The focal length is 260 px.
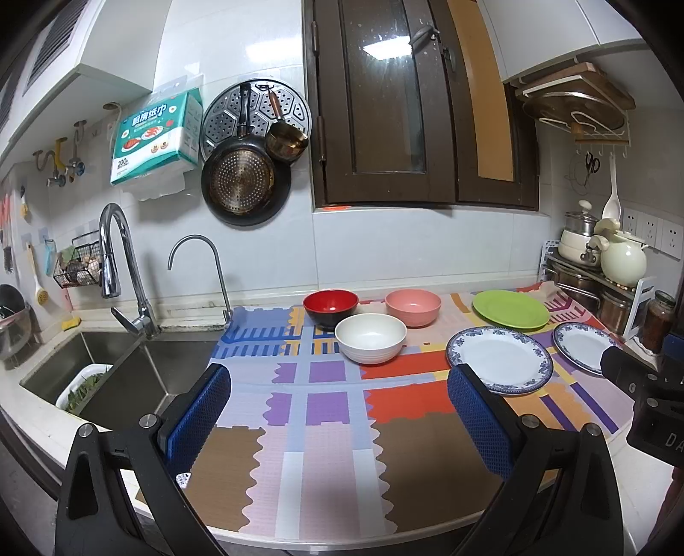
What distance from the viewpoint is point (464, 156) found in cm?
62.8

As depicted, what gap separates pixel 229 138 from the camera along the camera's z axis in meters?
0.508

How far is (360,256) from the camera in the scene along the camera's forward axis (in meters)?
0.661

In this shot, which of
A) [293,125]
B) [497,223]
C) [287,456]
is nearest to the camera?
[287,456]

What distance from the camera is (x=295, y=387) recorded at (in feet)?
1.336

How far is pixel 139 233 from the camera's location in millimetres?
592

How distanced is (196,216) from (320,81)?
491mm

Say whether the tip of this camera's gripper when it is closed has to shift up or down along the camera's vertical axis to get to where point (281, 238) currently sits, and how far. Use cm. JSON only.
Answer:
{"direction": "up", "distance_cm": 16.4}

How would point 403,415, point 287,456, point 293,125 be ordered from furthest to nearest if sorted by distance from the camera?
point 293,125 → point 403,415 → point 287,456

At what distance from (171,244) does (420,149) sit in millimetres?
713

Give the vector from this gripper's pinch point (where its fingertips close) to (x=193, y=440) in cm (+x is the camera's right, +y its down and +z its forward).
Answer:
(-4.9, 1.7, -6.1)

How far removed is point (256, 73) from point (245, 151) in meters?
0.234

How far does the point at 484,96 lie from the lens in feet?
1.850

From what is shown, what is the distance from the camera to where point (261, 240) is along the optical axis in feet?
2.072

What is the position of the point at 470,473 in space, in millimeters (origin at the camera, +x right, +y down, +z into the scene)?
(155, 216, 225)

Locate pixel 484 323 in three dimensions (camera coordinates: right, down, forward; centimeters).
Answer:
(34.2, 7.8, 54.4)

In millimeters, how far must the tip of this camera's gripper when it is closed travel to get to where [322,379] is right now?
317

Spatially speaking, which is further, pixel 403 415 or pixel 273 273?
pixel 273 273

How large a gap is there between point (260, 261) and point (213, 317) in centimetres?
20.7

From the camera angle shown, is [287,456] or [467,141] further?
[467,141]

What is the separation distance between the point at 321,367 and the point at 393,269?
0.341 meters

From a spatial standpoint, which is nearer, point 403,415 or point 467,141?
point 403,415

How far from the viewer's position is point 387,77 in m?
0.516

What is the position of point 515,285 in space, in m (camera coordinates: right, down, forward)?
(0.556, -0.015, 0.694)

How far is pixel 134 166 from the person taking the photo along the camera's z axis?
1.359 ft

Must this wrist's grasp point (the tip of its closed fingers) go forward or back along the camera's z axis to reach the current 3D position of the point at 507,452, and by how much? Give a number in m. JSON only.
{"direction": "back", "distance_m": 0.074}

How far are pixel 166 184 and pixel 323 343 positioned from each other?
52.0 centimetres
